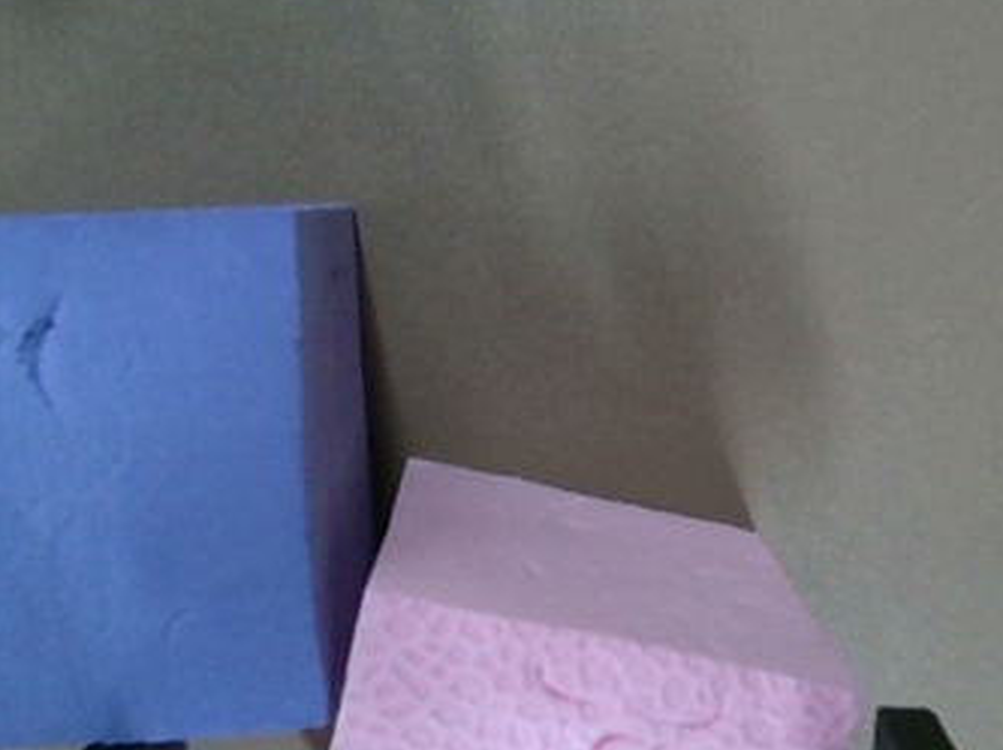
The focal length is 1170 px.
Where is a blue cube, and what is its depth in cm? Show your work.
Location: (55, 447)
Edge pixels: (37, 217), (69, 743)
Size in pixels = √((69 − 37)² + (743 − 217)²) = 527 px
Real size ≈ 5.8 cm
Depth = focal length × real size / size in pixels = 1170 × 5.8 / 527 = 12.9 cm
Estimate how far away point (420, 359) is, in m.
0.19
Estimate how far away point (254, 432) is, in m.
0.12
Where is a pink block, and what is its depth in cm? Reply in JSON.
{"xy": [597, 733], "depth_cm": 13.5}
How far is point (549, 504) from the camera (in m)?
0.18
